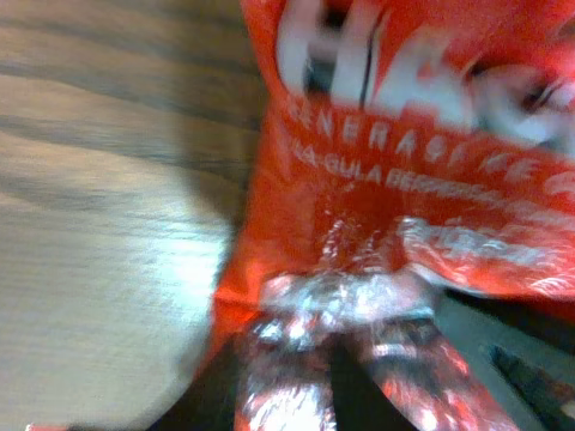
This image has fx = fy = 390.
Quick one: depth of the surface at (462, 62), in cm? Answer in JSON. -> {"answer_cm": 7.4}
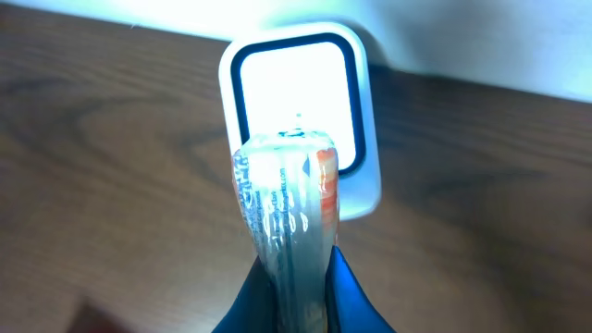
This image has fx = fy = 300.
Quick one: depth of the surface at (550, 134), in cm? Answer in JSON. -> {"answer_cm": 24.2}
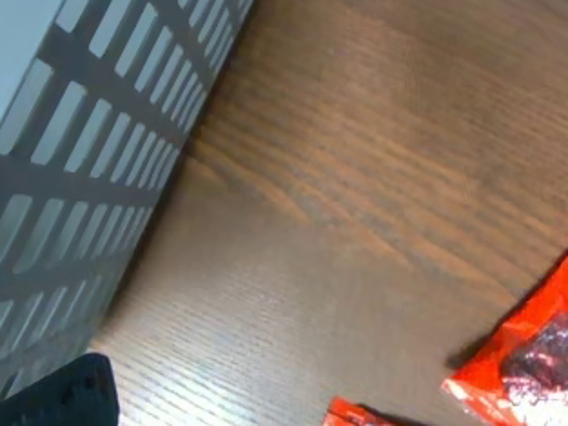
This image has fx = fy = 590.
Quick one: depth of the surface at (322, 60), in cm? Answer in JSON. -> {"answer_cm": 38.7}
